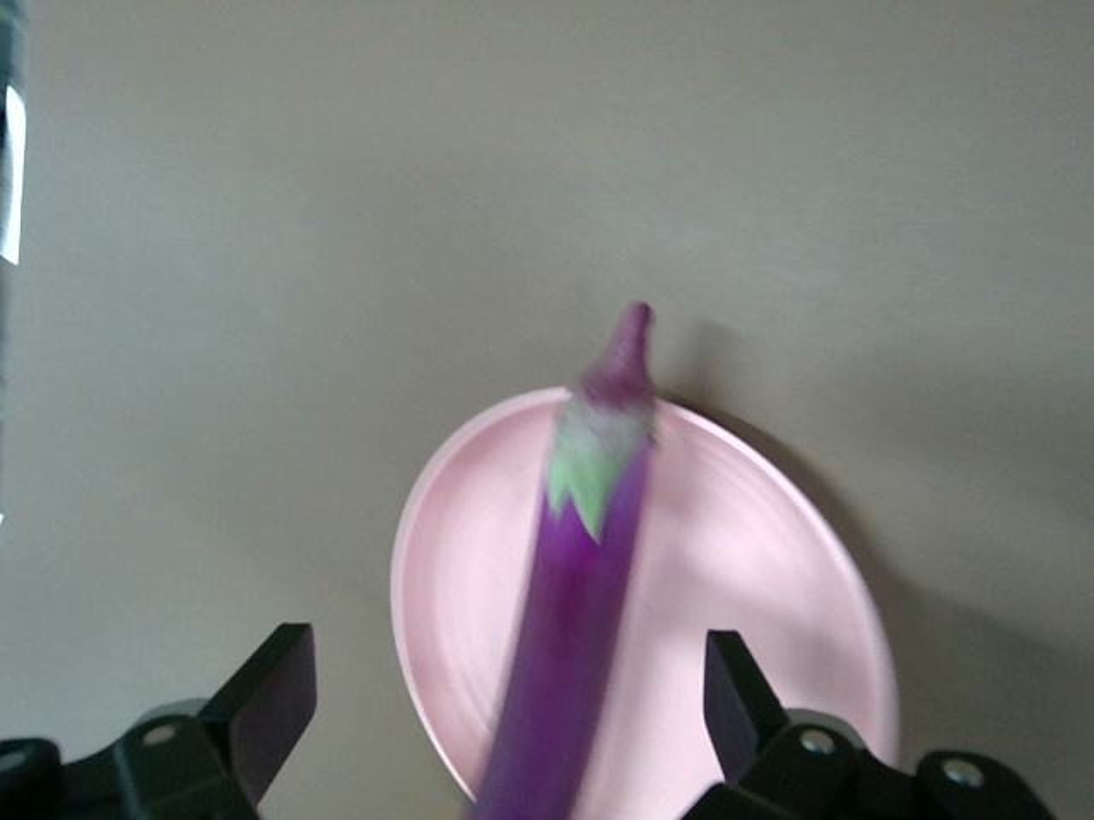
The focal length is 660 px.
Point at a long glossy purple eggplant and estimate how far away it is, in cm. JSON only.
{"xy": [599, 465], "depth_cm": 20.1}
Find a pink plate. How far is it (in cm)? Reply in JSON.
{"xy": [739, 554], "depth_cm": 23.4}
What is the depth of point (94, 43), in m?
0.41
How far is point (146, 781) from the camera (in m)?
0.09
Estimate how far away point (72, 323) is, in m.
0.46
